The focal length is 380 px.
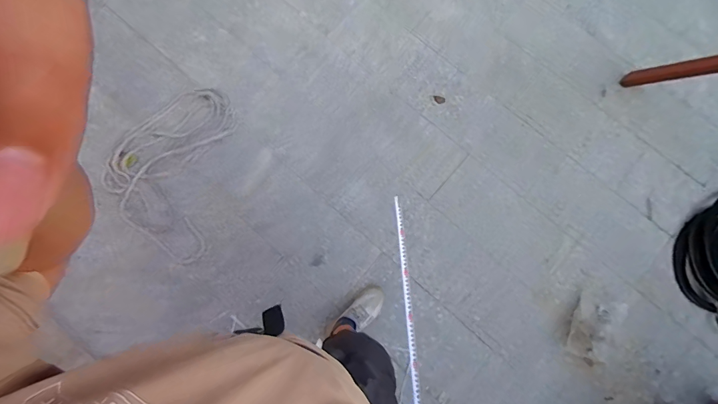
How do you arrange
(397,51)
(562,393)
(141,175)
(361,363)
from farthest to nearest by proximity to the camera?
(397,51) > (141,175) > (562,393) > (361,363)

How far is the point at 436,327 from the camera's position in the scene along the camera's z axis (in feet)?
4.982

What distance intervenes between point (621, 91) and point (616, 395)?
1.317 m

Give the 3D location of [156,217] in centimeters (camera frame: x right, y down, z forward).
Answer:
(-85.3, 6.3, 158.7)

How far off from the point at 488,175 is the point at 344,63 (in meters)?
0.831

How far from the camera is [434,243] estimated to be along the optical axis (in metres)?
1.589

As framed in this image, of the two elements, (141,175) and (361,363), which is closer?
(361,363)

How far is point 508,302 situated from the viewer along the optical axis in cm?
152.5

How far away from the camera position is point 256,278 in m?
1.560

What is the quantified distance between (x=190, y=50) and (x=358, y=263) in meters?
1.194

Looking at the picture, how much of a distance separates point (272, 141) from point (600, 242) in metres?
1.464

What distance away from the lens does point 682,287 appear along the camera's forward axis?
1.567 metres

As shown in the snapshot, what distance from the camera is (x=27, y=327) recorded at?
262 millimetres

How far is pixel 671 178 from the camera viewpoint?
169.8 centimetres

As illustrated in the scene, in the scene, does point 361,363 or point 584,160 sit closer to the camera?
point 361,363

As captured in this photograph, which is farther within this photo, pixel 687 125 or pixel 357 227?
pixel 687 125

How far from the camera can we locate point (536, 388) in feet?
4.807

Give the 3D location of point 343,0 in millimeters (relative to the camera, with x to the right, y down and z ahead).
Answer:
(-72, -974, 1817)

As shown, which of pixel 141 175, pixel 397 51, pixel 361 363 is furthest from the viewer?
pixel 397 51

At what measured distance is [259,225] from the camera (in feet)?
5.275

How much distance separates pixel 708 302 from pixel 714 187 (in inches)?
20.43

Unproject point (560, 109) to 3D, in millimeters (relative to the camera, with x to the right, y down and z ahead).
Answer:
(918, -422, 1719)

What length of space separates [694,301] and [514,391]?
33.95 inches
